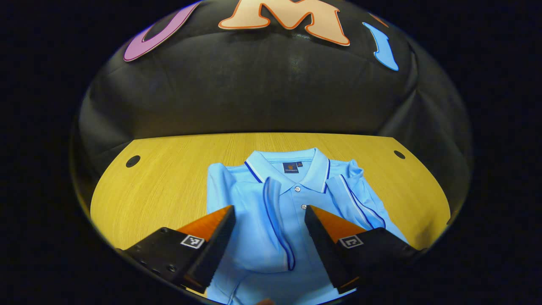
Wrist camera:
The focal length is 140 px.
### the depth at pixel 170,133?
0.303 metres.

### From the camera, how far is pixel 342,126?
0.363 metres.

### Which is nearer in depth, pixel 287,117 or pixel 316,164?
Pixel 316,164.

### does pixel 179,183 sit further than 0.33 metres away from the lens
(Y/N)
N.

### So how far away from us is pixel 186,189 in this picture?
0.177 metres.

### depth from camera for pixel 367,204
0.154 metres.

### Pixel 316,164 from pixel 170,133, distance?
0.382 metres.

